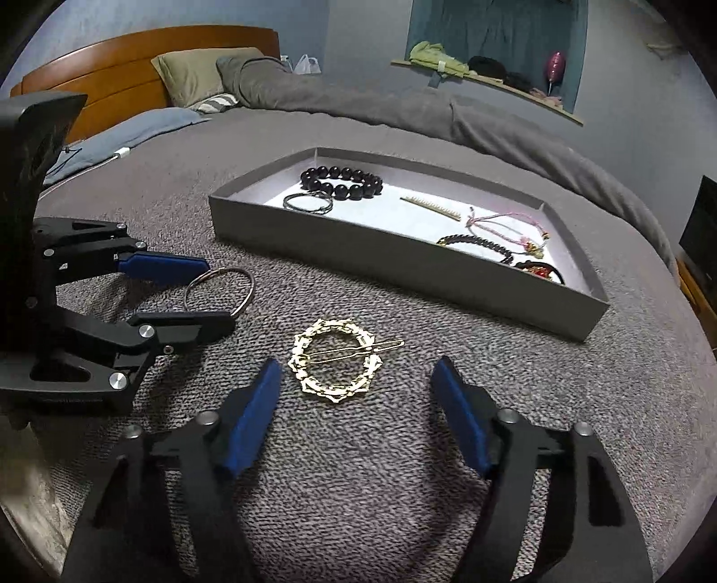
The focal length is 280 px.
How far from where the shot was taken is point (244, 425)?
0.243 feet

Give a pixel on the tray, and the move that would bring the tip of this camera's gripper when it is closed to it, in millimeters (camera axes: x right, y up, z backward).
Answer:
(403, 265), offset (27, 53, -27)

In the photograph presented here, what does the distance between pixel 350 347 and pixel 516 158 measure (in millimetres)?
704

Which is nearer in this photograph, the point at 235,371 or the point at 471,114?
the point at 235,371

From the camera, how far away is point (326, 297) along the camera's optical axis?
6.05 inches

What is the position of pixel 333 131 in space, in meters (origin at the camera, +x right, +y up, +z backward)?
(-0.050, 0.382, -0.567)

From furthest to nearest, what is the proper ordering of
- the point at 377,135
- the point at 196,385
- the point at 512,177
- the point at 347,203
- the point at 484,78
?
the point at 484,78 → the point at 377,135 → the point at 512,177 → the point at 347,203 → the point at 196,385

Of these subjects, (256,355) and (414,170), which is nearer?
(256,355)

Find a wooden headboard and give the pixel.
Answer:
(135, 58)

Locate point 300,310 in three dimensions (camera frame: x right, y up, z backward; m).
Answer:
(-0.029, -0.009, -0.144)

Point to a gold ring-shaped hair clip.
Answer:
[334,366]

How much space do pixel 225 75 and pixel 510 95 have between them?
1985 mm

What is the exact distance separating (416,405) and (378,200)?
214 millimetres

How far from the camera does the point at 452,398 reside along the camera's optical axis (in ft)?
0.298

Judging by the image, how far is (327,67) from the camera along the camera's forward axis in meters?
1.890

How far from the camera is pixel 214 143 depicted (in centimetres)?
47.4

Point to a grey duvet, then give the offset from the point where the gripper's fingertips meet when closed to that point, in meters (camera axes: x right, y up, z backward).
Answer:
(359, 103), offset (0.012, 0.629, -0.585)

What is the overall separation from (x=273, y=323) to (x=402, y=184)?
24.2cm

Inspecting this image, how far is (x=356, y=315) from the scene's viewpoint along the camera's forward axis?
146 millimetres

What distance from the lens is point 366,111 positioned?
27.80 inches

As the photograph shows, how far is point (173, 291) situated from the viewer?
0.484 ft
